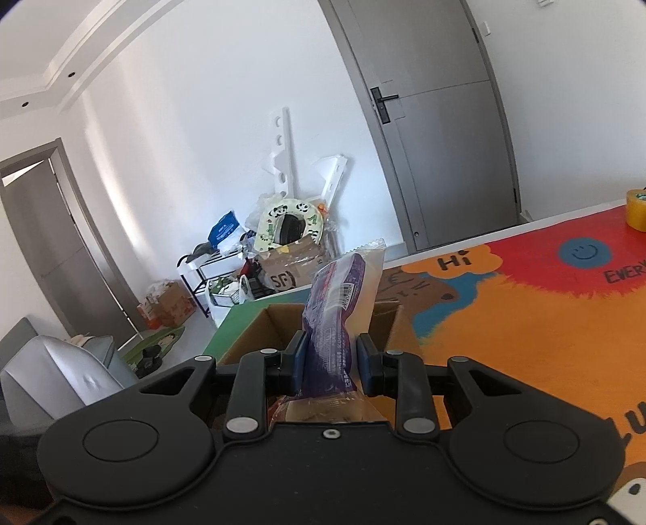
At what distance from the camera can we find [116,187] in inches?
79.52

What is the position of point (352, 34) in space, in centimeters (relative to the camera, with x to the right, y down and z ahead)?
(12.3, -137.8, 141.1)

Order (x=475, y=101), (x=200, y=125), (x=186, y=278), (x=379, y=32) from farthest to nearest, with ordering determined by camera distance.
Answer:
(x=186, y=278) > (x=200, y=125) > (x=475, y=101) > (x=379, y=32)

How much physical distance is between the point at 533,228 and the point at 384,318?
0.382 meters

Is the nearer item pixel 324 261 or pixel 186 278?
pixel 324 261

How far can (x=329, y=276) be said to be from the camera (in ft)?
0.480

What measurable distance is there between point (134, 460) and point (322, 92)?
1903 mm

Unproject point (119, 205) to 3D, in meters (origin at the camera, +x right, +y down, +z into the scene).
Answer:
(-1.821, -0.525, 2.097)

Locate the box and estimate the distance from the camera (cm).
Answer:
[259,331], 31.1 cm

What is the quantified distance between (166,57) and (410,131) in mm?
1780

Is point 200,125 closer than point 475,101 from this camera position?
No

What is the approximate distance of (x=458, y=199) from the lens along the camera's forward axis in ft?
5.978

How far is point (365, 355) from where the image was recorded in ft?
0.340

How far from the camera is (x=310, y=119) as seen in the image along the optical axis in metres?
1.691

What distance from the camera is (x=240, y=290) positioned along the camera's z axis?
70.03 inches

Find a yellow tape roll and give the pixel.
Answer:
(636,210)

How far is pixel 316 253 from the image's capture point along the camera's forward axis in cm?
176.0

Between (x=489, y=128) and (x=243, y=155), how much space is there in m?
1.600

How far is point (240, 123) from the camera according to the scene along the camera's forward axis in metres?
1.733
